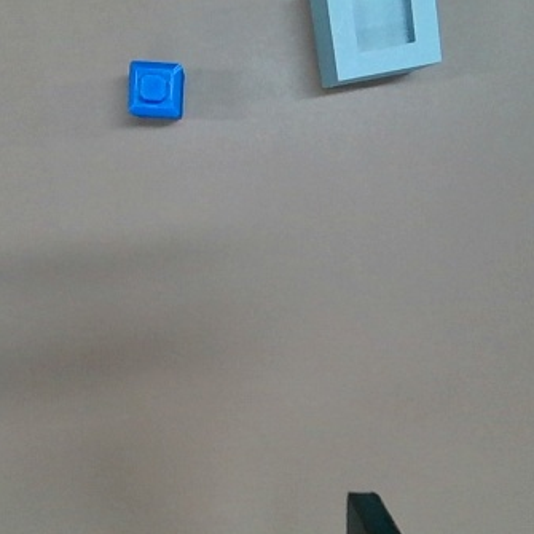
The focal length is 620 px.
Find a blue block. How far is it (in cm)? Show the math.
Position in the image: (373, 8)
Opposite edges: (315, 31), (435, 8)
Span in pixels = sqrt((435 - 315)^2 + (31 - 8)^2) = 122 px
Actual span ≈ 10.5 cm
Depth = focal length * actual span / span in pixels = 620 * 10.5 / 122 = 53.4 cm
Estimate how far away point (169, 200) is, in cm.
62.9
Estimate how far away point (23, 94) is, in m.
0.607
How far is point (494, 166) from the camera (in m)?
0.620
